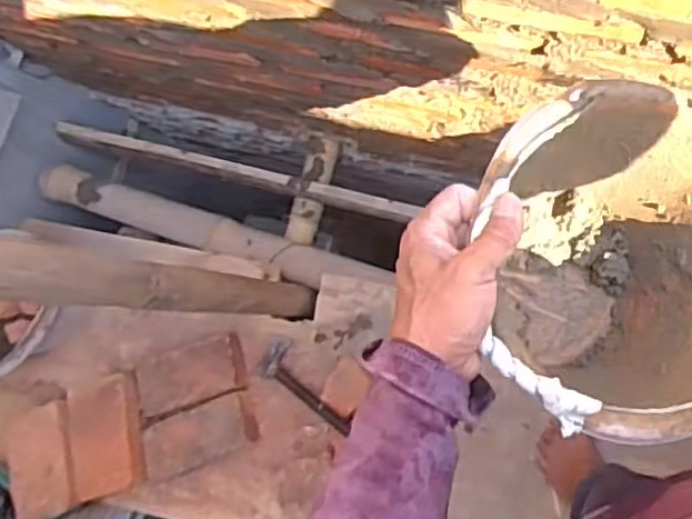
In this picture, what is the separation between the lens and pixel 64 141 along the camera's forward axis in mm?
1688

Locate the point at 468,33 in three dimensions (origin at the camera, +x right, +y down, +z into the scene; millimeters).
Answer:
(140, -259, 775)

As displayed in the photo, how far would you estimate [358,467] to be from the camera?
0.388 metres

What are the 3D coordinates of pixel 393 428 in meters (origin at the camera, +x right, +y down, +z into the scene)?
(0.029, 0.085, 0.391)

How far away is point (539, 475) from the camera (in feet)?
4.006

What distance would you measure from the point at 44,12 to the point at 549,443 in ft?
3.525

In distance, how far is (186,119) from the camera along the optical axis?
1.773 m

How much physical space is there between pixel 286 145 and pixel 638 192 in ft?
3.897

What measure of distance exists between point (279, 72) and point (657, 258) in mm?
747

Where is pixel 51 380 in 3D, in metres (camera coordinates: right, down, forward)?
(-0.530, 0.209, 1.572)

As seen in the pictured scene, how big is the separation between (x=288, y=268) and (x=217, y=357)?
200mm

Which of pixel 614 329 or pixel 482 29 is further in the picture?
pixel 482 29

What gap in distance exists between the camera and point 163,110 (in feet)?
5.649

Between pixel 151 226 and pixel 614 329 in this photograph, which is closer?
pixel 614 329

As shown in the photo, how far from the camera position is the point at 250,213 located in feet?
6.850

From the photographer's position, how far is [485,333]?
0.416m

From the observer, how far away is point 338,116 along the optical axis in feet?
4.175

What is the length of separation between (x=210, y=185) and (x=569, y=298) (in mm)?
1509

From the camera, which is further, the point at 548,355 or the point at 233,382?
the point at 233,382

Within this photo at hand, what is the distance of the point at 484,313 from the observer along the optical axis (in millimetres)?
405

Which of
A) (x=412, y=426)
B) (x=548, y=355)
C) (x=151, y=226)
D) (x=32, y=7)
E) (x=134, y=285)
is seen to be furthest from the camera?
(x=151, y=226)

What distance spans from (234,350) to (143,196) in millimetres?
469

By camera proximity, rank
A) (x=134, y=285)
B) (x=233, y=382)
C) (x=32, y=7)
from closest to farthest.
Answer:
(x=134, y=285)
(x=32, y=7)
(x=233, y=382)
